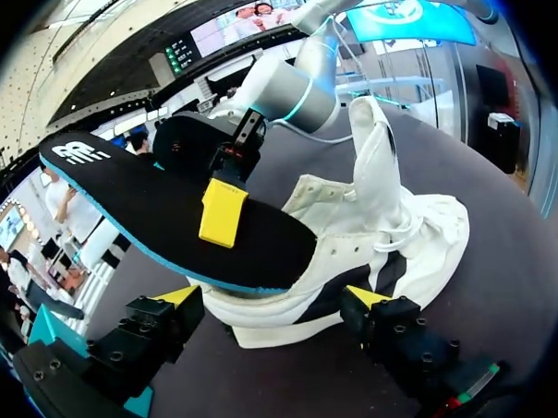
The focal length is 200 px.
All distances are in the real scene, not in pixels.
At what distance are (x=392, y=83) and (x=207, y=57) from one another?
22.307 ft

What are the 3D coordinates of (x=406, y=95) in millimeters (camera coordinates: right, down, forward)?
(2666, -2376, 2902)

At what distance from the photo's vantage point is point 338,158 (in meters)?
0.432

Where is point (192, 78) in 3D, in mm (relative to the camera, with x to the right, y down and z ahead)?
(-3192, -4943, 5635)

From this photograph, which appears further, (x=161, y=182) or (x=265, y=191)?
(x=265, y=191)

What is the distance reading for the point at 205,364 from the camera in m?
0.154

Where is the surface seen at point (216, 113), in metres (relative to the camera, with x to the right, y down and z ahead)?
(-0.088, -0.137, 0.246)

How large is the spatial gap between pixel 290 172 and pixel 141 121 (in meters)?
8.041

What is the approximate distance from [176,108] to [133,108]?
188.3 cm

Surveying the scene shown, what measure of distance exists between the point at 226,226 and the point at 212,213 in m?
0.012

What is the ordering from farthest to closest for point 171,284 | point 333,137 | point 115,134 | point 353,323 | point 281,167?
point 115,134 → point 333,137 → point 281,167 → point 171,284 → point 353,323

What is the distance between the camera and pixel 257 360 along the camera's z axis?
0.494 feet

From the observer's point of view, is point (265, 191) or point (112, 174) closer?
point (112, 174)

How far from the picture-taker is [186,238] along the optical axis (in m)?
0.100

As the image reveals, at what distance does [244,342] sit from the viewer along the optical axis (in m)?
0.159

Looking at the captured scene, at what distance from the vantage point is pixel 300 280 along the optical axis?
0.368ft

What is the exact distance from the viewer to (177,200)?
11.5cm

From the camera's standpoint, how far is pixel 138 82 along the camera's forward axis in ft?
15.763

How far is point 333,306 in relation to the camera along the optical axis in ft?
0.408

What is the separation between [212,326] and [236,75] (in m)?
7.450

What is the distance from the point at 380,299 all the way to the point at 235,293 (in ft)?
0.315

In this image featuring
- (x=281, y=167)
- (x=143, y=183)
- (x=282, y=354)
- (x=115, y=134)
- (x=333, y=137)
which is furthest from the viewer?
(x=115, y=134)

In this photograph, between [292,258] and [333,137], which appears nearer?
[292,258]
